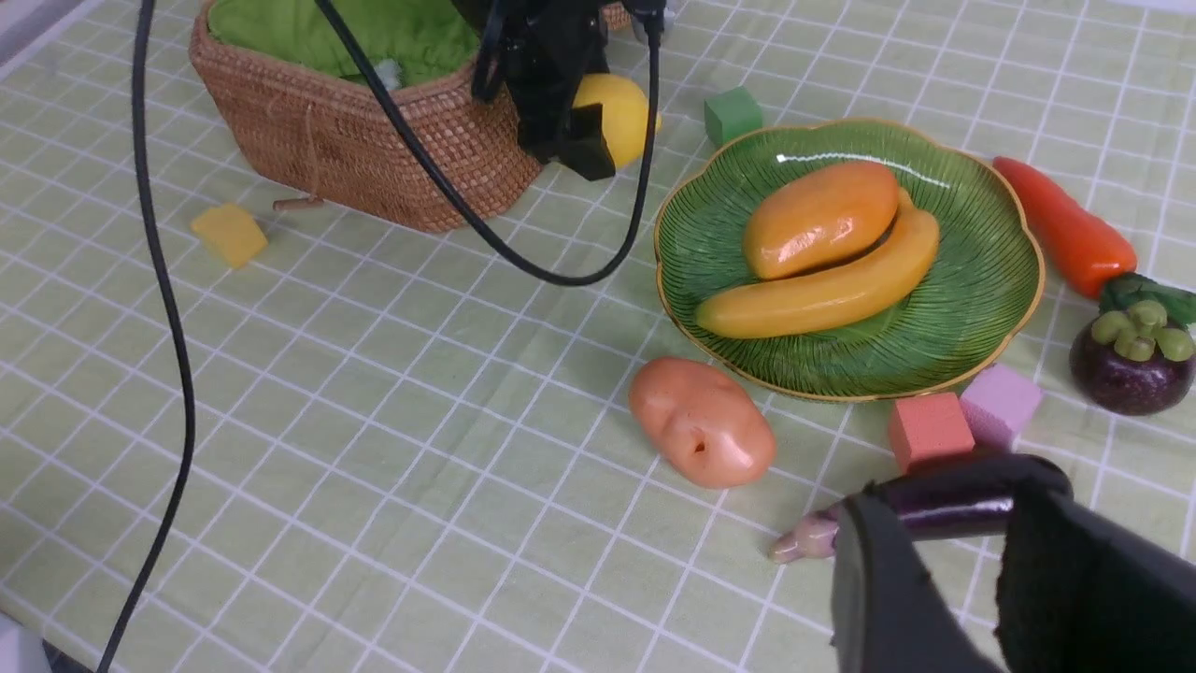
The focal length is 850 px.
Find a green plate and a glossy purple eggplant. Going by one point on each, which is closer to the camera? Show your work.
Green plate: at (919, 347), depth ≈ 56.0 cm
Glossy purple eggplant: at (948, 498), depth ≈ 46.0 cm
Comparison: 46.0 < 56.0
Closer to the camera: glossy purple eggplant
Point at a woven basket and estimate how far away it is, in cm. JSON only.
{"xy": [318, 138], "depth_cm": 63.8}
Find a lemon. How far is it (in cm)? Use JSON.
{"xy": [608, 90], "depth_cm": 54.1}
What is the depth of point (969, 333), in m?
0.55
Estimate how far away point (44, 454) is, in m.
0.59
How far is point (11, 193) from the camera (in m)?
0.77
